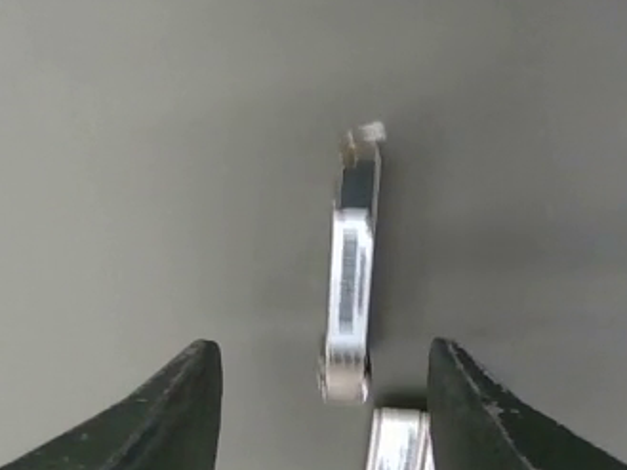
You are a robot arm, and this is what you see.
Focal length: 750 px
Q1. Tell me how much more distant the spot at (336, 438) is than the spot at (248, 145). (Unit: mm) A rough figure will do. Digits only.
A1. 26

Q2. Tell me how much more distant the spot at (465, 278) is than the spot at (469, 430). (Unit: mm) A rough figure will do. Digits only.
A2. 62

Q3. Tell me how much more distant the spot at (157, 309) is than the spot at (229, 2). (Unit: mm) A rough figure will do. Digits only.
A3. 25

